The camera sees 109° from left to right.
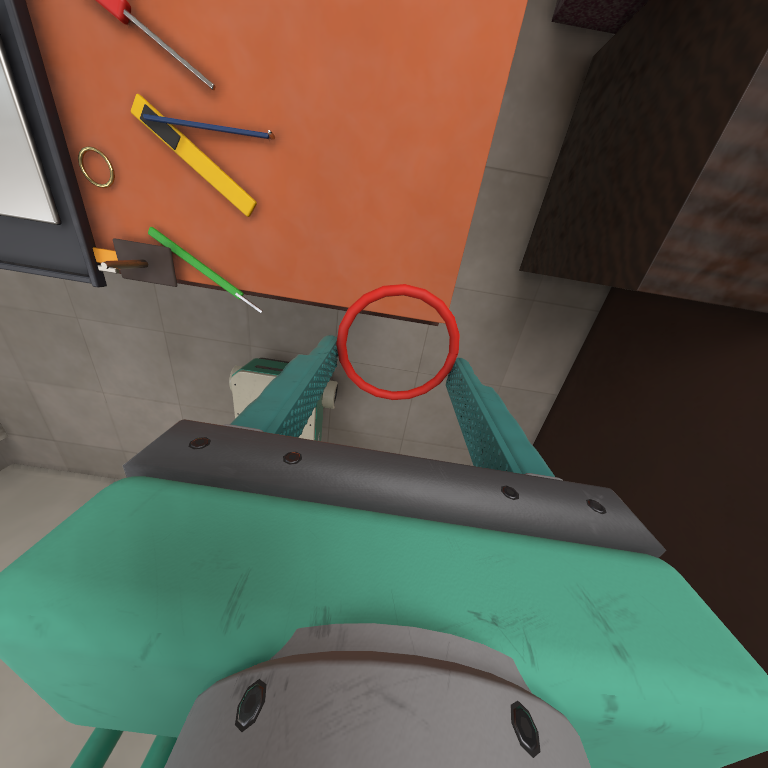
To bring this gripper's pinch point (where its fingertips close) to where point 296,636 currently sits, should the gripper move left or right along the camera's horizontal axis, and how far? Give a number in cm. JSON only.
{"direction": "left", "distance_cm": 2.0}

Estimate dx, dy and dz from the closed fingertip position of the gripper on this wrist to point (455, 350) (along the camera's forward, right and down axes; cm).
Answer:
(-1.8, 4.2, -0.6)

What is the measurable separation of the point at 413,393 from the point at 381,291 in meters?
0.08

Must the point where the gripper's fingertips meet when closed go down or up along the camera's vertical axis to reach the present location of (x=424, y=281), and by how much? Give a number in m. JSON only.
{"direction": "up", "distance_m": 0.149}

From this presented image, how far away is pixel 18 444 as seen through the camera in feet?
5.35

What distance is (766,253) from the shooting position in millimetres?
503

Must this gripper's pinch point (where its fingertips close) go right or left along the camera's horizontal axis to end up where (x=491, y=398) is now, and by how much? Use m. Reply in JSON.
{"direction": "right", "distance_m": 0.051}

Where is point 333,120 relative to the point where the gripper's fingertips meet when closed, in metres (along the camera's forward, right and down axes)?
(0.153, -0.074, -0.331)

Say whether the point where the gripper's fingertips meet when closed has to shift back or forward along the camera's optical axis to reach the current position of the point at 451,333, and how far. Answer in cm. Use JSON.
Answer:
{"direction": "back", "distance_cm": 2.3}

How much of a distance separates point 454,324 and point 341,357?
8.1cm

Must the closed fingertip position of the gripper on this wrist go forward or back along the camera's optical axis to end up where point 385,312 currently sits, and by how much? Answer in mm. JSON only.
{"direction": "forward", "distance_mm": 260}

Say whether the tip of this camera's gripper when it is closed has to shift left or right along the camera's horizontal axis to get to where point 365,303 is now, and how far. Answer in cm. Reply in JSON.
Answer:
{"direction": "left", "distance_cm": 1.9}

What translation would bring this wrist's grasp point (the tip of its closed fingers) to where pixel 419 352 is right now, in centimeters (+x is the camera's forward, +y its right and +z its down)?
(104.3, 15.5, -12.7)

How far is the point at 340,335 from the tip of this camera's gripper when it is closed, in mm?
46

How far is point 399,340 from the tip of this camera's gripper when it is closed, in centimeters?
104.0

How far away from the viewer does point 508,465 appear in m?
0.10

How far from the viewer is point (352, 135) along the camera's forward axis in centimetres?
36.6

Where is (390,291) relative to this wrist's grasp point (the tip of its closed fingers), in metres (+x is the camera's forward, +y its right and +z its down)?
(-0.037, -0.004, -0.041)

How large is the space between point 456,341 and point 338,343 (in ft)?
0.27

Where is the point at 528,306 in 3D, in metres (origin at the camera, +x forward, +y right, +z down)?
(1.138, 0.603, -0.323)
